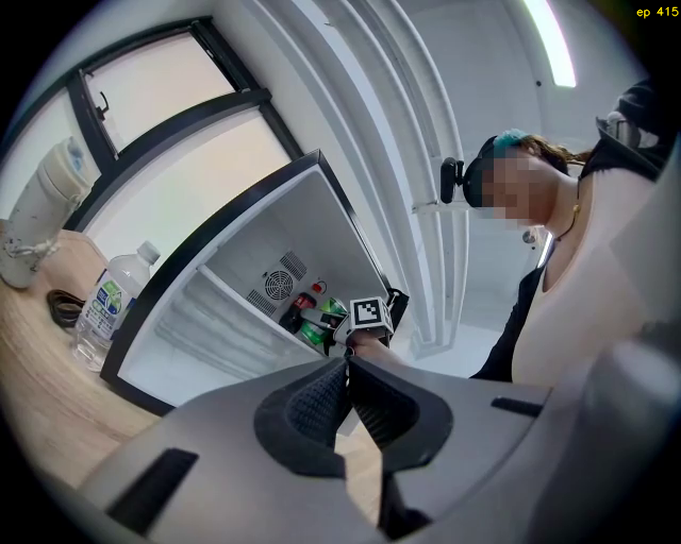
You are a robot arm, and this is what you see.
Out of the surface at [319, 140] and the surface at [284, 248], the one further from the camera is the surface at [319, 140].
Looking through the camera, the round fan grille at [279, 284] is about forty-one centimetres away.
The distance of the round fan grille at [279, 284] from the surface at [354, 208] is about eighty-one centimetres.
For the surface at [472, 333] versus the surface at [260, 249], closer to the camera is the surface at [260, 249].
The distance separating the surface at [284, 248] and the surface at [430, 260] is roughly one hundred twenty-four centimetres.
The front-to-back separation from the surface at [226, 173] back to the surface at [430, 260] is sixty-four centimetres.
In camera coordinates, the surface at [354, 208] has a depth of one hundred two centimetres.
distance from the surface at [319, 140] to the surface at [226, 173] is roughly fifty-three centimetres
